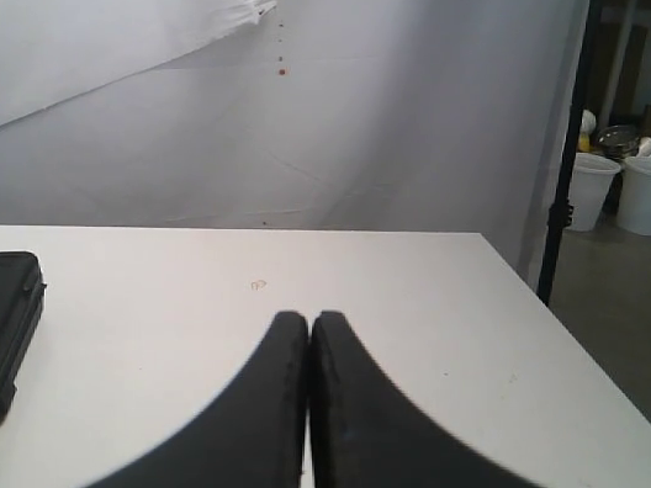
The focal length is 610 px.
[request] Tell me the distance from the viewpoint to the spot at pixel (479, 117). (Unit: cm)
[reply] ~99.3 cm.
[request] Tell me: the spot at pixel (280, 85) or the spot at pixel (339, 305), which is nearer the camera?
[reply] The spot at pixel (339, 305).
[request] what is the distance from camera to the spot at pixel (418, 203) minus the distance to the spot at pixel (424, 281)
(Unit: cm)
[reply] ~40.4 cm.
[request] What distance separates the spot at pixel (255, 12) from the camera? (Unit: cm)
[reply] ~85.5 cm.
